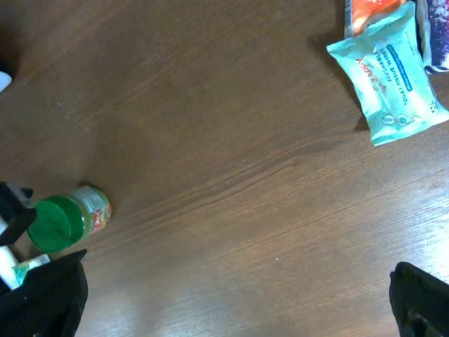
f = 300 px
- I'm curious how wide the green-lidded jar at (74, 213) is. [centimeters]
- A grasp on the green-lidded jar at (74, 213) requires a jaw opening of about 5.8 cm.
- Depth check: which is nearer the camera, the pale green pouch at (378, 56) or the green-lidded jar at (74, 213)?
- In the comparison between the pale green pouch at (378, 56) and the green-lidded jar at (74, 213), the closer to the camera is the pale green pouch.
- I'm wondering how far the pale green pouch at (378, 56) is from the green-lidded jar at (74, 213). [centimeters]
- The green-lidded jar at (74, 213) and the pale green pouch at (378, 56) sit about 37.1 cm from each other.
